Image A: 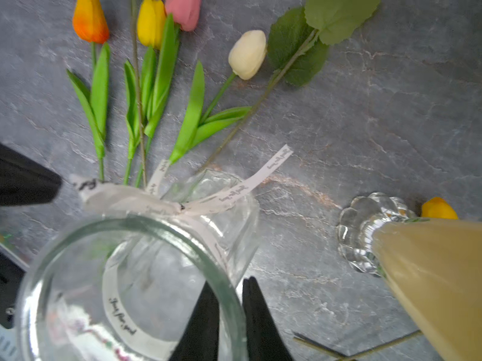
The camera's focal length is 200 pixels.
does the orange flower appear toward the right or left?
left
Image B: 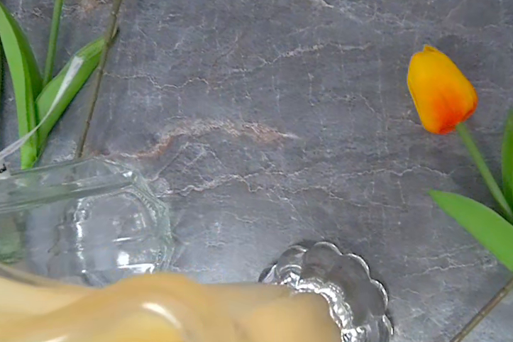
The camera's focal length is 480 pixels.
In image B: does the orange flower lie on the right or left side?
right
